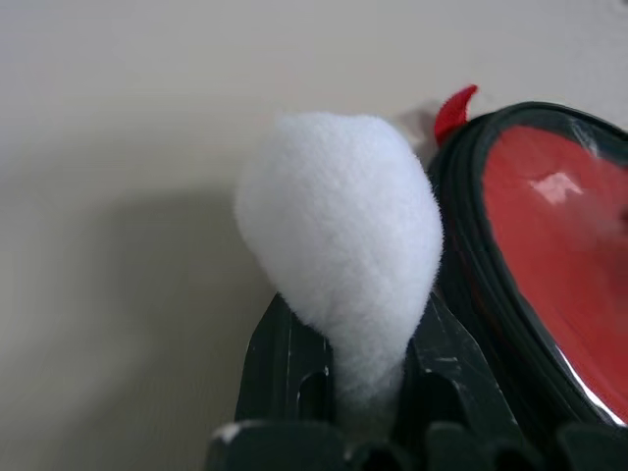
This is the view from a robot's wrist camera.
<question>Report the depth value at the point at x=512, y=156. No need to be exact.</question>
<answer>From the viewpoint of this photo, the point at x=512, y=156 is 153 millimeters away.</answer>
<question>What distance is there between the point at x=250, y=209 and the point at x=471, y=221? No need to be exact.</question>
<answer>Measured in 3D, the distance from the point at x=250, y=209 to the point at x=471, y=221 is 73 millimeters.</answer>
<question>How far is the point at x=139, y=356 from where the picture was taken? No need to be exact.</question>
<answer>Along the camera's viewing axis, the point at x=139, y=356 is 85 millimeters out.</answer>
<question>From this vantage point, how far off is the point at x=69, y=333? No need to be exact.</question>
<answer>The camera depth at the point at x=69, y=333 is 84 millimeters.</answer>
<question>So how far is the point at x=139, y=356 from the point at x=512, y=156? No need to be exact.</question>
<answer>Going straight from the point at x=139, y=356 to the point at x=512, y=156 covers 147 millimeters.</answer>
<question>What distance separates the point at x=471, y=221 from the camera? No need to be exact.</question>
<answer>The point at x=471, y=221 lies at roughly 115 millimeters from the camera.</answer>
